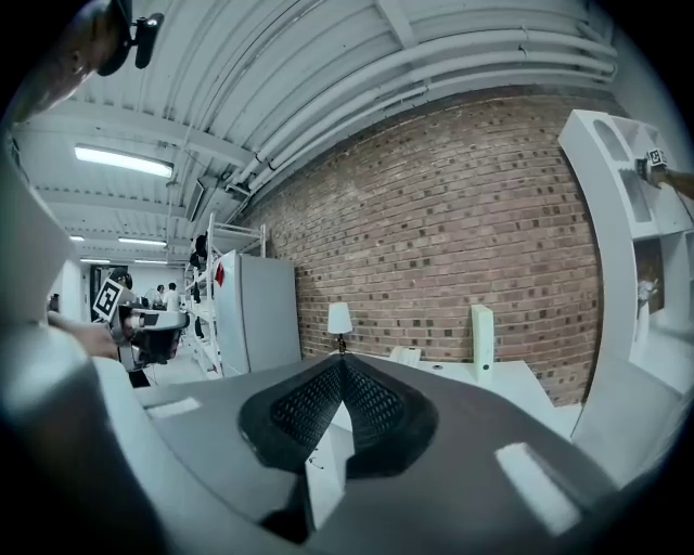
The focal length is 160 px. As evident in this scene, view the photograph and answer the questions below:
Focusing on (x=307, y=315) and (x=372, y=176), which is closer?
(x=372, y=176)

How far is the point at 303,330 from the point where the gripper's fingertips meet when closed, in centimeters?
148.3

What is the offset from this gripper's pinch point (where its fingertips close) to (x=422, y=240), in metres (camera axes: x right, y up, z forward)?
(0.447, 0.269, 0.796)

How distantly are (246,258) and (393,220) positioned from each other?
1032mm

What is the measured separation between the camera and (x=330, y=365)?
0.10 meters

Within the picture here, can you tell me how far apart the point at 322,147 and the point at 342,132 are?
254 mm

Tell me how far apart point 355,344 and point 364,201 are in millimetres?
1046

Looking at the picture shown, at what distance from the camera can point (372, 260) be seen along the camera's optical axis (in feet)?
3.54

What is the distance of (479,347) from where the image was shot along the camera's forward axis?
540 millimetres

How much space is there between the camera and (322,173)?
1.35m

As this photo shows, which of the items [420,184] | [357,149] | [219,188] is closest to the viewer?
[420,184]

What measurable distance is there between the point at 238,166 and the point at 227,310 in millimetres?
1715

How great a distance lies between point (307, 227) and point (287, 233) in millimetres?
294

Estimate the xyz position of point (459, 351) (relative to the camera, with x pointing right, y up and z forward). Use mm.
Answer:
(631, -426, 773)

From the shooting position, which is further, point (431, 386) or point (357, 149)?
point (357, 149)

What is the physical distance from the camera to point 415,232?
0.92 m

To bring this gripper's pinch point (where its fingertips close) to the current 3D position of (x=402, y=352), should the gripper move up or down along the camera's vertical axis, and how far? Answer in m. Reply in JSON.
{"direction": "down", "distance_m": 0.400}

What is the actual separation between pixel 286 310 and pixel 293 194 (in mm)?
1181

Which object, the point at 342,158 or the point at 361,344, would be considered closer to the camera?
the point at 361,344

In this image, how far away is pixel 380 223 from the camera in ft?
3.44

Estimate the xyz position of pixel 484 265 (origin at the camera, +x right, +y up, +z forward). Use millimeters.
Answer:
(723, 62, 717)

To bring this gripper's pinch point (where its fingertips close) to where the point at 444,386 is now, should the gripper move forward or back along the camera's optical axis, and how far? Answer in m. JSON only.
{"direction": "back", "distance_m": 0.046}

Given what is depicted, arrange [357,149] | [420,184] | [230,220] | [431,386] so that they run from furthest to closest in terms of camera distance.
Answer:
[230,220] > [357,149] > [420,184] > [431,386]

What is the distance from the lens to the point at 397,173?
973 millimetres

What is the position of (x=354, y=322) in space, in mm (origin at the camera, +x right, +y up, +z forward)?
(46, -333, 1157)

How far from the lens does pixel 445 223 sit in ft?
2.72

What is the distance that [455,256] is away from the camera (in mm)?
801
